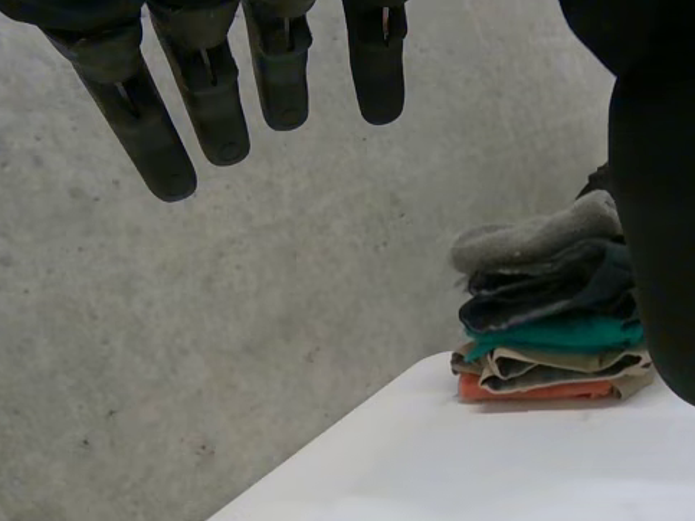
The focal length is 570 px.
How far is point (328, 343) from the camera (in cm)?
84.8
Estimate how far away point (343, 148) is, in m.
0.916
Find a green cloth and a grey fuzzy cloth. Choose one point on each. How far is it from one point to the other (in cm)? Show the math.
Green cloth: pixel (589, 331), depth ≈ 55.8 cm
Grey fuzzy cloth: pixel (487, 248), depth ≈ 59.1 cm
Difference in the image plane ≈ 12.9 cm
Depth difference = 59.1 - 55.8 = 3.3 cm
Total distance = sqrt(difference in the image plane^2 + depth difference^2) = sqrt(12.9^2 + 3.3^2) = 13.3 cm
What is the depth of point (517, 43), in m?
1.383
